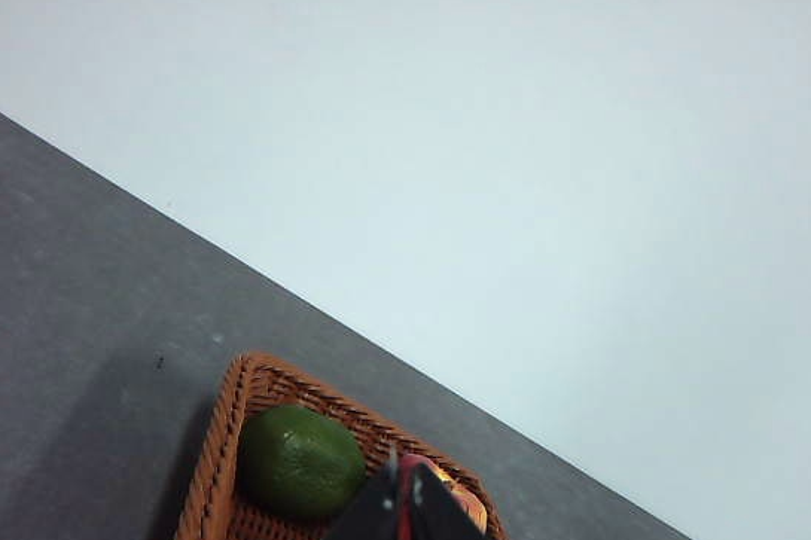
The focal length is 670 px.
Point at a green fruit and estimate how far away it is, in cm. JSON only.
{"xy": [299, 463], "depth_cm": 36.4}
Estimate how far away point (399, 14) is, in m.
0.662
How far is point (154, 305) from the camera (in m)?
0.525
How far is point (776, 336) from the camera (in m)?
0.853
